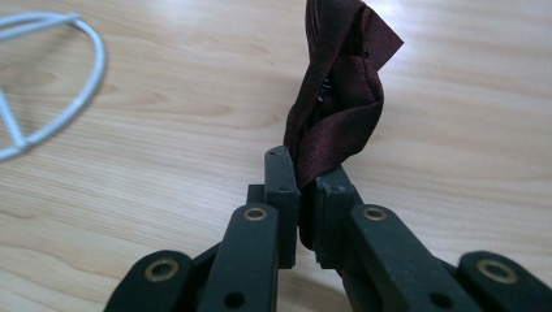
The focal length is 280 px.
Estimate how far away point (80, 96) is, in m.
0.188
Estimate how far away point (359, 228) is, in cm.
6.9
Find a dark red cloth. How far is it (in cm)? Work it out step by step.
Pixel: (345, 38)
Edge pixels: (301, 89), (382, 103)
Apparent size = √((382 - 301)² + (103 - 89)²) = 82 px
Real size ≈ 2.6 cm
Distance = focal length × real size / apparent size = 280 × 2.6 / 82 = 8.9 cm
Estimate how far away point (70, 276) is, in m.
0.144
